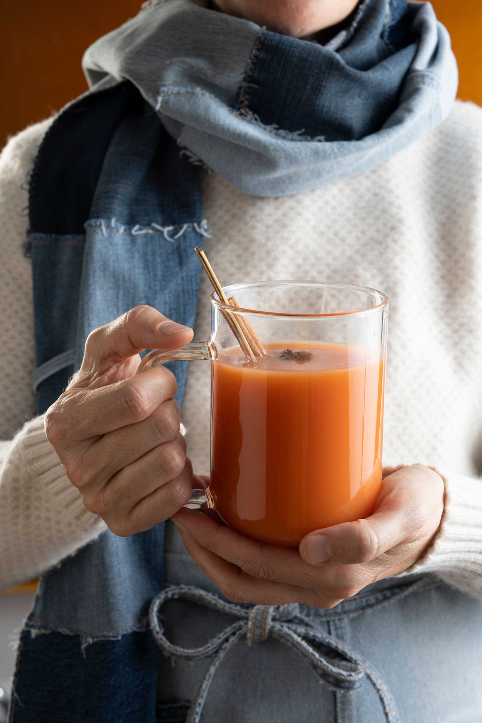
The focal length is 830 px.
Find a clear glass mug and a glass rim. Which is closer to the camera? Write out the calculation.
Clear glass mug: at (293, 407), depth: about 37.3 cm
Glass rim: at (305, 283), depth: about 42.1 cm
Comparison: 37.3 < 42.1
Answer: clear glass mug
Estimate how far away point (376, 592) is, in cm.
53.3
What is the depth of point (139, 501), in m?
0.398
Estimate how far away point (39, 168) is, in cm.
59.1
